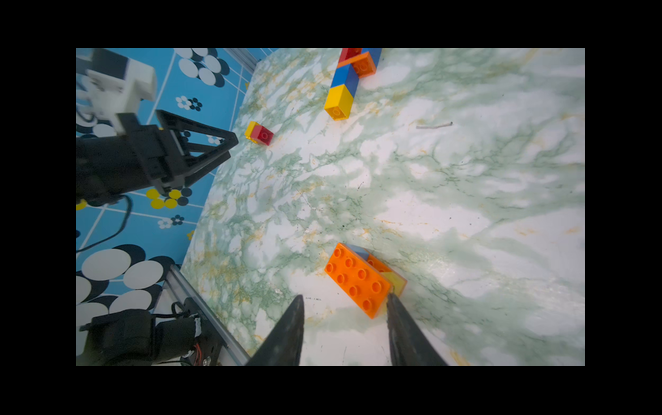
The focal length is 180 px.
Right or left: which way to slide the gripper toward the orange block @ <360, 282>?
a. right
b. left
a. right

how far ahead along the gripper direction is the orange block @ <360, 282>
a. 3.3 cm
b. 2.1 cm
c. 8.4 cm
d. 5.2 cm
d. 5.2 cm

